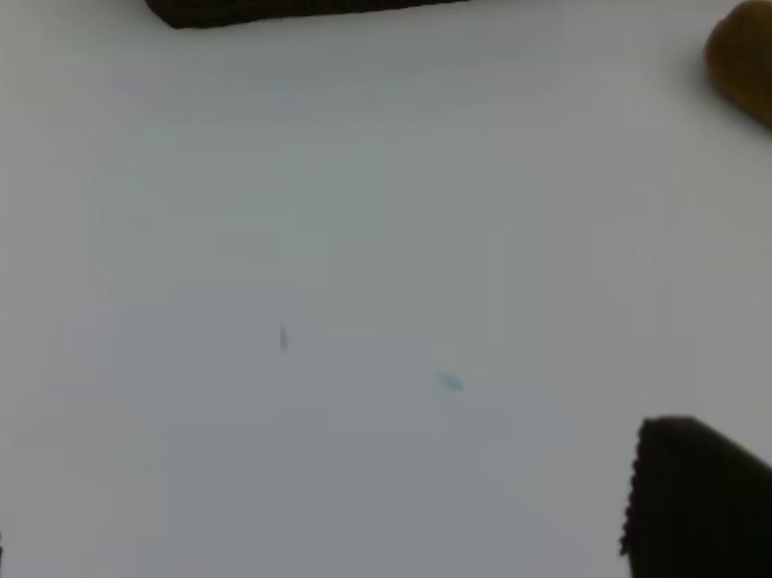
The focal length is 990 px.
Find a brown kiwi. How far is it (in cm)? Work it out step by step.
Location: (759, 64)
Opposite edges: (751, 0), (751, 117)
Span in pixels = 117 - 0 = 117 px
Physical span ≈ 5.9 cm
Depth = focal length * physical span / span in pixels = 990 * 5.9 / 117 = 49.9 cm
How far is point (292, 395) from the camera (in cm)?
41.0
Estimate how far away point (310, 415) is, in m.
0.405
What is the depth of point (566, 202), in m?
0.481
